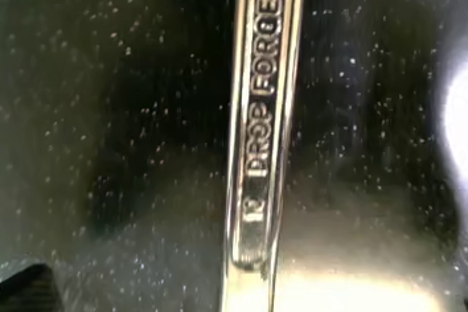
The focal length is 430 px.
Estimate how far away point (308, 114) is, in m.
0.093
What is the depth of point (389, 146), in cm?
9.5
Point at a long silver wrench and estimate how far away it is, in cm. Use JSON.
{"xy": [246, 234], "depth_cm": 10.0}
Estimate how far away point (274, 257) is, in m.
0.104
